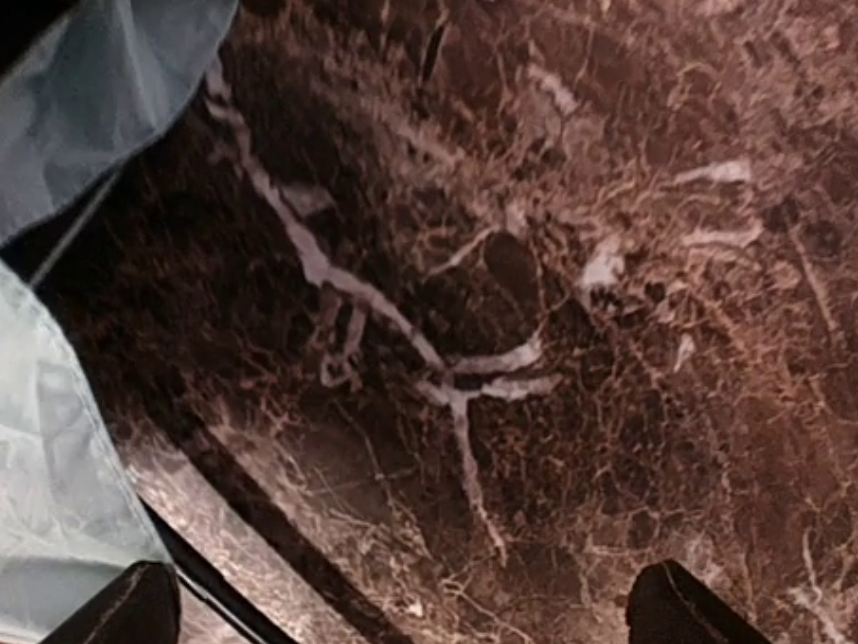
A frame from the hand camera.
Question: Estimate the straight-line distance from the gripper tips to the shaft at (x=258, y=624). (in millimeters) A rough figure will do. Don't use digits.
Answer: Eighty-five millimetres

